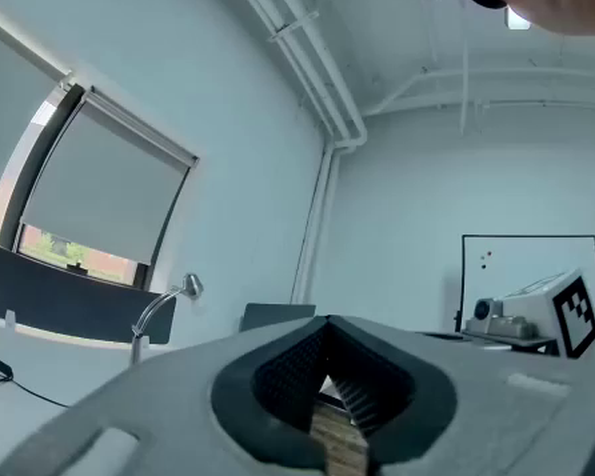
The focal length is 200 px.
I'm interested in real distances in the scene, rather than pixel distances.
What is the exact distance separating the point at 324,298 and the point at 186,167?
156.5 centimetres

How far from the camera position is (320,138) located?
202.4 cm

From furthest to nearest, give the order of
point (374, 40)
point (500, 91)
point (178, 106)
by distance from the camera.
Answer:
point (374, 40)
point (500, 91)
point (178, 106)

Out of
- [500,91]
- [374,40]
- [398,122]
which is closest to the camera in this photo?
[500,91]

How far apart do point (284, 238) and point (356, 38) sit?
87.58 inches

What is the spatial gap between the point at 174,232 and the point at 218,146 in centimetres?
55.4

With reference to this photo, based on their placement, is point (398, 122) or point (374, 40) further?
point (398, 122)

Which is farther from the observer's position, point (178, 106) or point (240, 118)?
point (240, 118)

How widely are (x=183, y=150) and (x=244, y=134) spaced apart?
1.352ft

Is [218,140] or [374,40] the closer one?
[218,140]

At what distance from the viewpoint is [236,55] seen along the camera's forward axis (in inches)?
42.69

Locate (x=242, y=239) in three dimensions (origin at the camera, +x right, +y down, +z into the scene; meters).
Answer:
(-0.360, 0.011, 1.315)

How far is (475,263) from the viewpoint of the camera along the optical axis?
1115 mm

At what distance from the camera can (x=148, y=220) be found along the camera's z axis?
1.011 meters

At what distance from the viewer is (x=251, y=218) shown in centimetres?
137.2

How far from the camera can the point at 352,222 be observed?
6.519 feet

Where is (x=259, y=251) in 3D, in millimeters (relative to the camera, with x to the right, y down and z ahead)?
(-271, 96, 1446)

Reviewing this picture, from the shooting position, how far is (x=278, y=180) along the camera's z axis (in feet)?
5.108

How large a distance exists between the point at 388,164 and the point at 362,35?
1475 millimetres

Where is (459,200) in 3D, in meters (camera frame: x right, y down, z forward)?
(1.507, -0.331, 1.489)

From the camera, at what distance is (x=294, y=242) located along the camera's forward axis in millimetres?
1761

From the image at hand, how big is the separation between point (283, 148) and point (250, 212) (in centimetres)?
63.5

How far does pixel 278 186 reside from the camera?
156.0 cm
